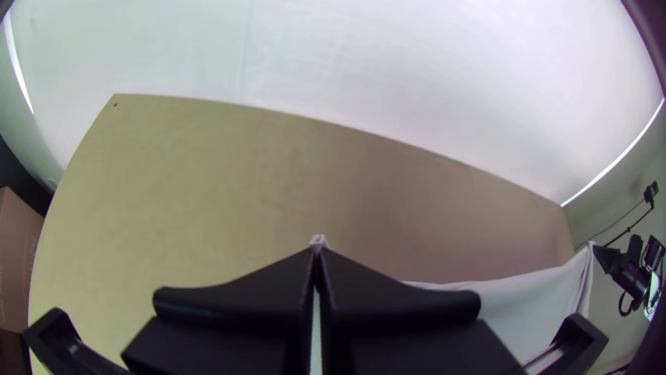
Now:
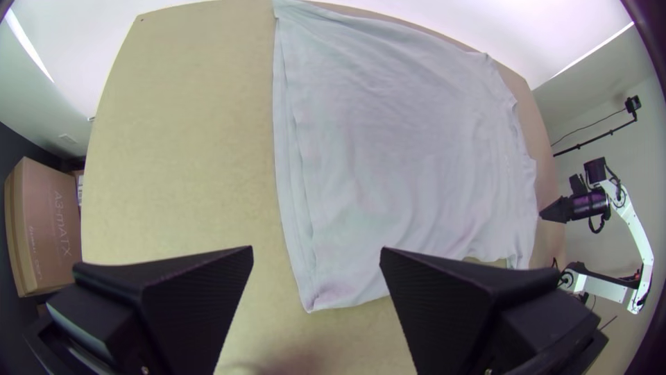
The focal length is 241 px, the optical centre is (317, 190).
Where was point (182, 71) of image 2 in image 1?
[137, 237]
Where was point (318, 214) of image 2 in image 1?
out of view
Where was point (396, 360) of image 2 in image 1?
out of view
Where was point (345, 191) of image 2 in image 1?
out of view
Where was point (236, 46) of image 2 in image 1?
[224, 212]
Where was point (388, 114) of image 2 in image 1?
hidden
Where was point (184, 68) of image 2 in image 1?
[142, 233]
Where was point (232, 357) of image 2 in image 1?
out of view
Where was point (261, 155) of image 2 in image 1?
out of view
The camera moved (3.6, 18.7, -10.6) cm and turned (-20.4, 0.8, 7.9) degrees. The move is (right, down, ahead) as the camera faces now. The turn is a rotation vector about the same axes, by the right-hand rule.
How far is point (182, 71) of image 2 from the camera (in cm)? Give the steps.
Match in image 1: (137, 237)
Lens distortion: too large to triangulate
Depth by eye: about 29.2 cm
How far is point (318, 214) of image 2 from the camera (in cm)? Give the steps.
Match in image 1: out of view, so can't triangulate
Depth by eye: about 29.7 cm
